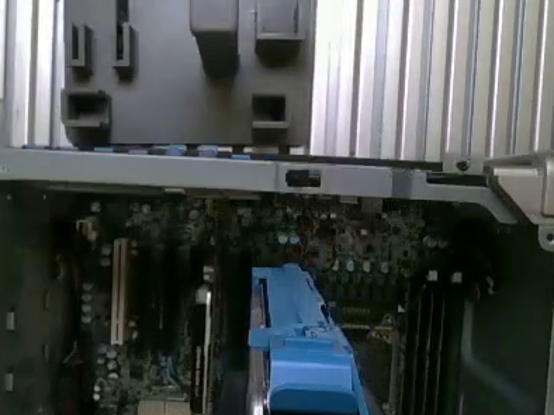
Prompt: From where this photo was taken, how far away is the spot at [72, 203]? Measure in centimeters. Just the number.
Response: 42.9

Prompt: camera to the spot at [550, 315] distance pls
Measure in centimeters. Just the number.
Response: 33.4

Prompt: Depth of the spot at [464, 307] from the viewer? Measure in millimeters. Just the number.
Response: 468

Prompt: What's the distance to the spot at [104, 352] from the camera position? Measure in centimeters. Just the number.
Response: 44.6

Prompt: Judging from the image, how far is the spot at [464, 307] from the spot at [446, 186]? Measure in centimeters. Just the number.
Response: 17.7

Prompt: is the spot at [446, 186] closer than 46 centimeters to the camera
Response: Yes.

